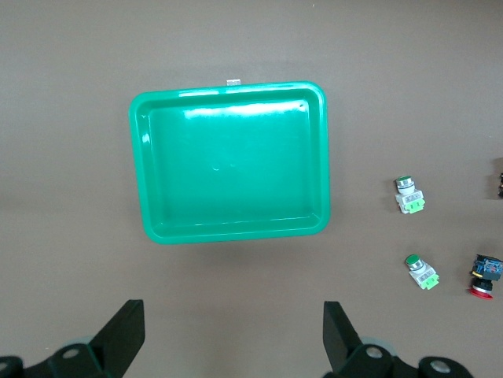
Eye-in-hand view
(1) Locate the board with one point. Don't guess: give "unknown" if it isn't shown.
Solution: unknown
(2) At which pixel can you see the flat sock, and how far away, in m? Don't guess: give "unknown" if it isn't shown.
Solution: unknown
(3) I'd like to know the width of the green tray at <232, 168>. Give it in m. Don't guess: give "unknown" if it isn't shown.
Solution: 0.330 meters
